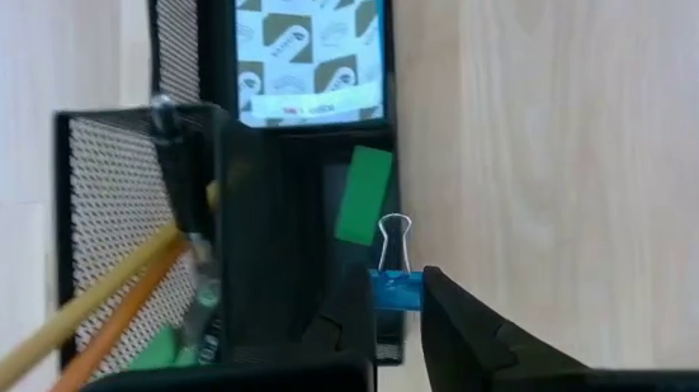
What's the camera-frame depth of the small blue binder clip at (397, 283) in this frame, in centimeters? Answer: 10 cm or so.
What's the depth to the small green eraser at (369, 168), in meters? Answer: Looks like 0.20 m.
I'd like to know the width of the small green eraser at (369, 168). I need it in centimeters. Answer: That'd be about 2 cm.
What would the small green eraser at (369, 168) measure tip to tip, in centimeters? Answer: About 5 cm, I think.
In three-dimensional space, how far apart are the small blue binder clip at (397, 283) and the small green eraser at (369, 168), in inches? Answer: It's about 4 in.
